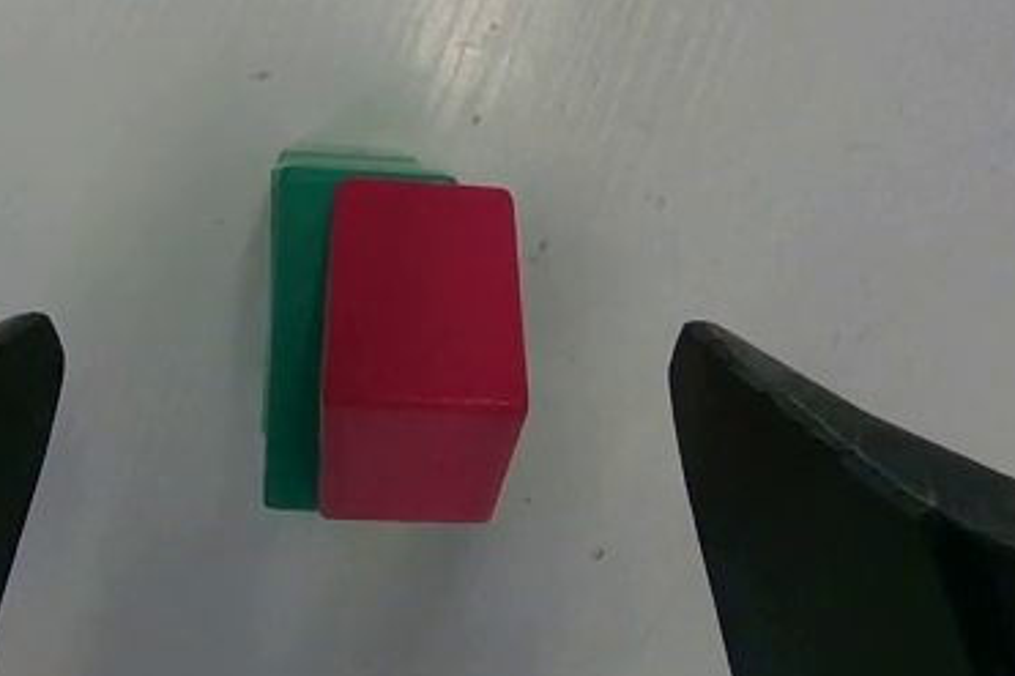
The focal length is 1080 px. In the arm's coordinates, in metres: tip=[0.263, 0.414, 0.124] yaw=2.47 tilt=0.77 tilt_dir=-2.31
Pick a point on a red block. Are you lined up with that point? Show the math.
Red block: pixel (422, 329)
Going straight down, the gripper lands at: (358, 334)
Error right in the image ≈ 0.009 m
Error up in the image ≈ 0.000 m
Image right, in the arm's axes = (cos(yaw), sin(yaw)) = (cos(2.47), sin(2.47)) = (-0.783, 0.622)
Image up, in the arm's axes = (-sin(yaw), cos(yaw)) = (-0.622, -0.783)
Move = error right × image right + error up × image up = 0.009 × (-0.783, 0.622) + 0.000 × (-0.622, -0.783) = (-0.007, 0.006) m
New position = tip + move = (0.263, 0.414) + (-0.007, 0.006) = (0.256, 0.420) m
Length of the move = √((-0.007)² + 0.006²) = 0.009 m
Lined up (within 0.02 m)? 0.009 < 0.02, so yes
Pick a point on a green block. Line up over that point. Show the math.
Green block: pixel (307, 173)
Going straight down, the gripper lands at: (358, 334)
Error right in the image ≈ -0.008 m
Error up in the image ≈ 0.022 m
Image right, in the arm's axes = (cos(yaw), sin(yaw)) = (cos(2.47), sin(2.47)) = (-0.783, 0.622)
Image up, in the arm's axes = (-sin(yaw), cos(yaw)) = (-0.622, -0.783)
Move = error right × image right + error up × image up = -0.008 × (-0.783, 0.622) + 0.022 × (-0.622, -0.783) = (-0.007, -0.022) m
New position = tip + move = (0.263, 0.414) + (-0.007, -0.022) = (0.256, 0.392) m
Length of the move = √((-0.007)² + (-0.022)²) = 0.023 m
Lined up already (within 0.02 m)? 0.023 ≥ 0.02, so no
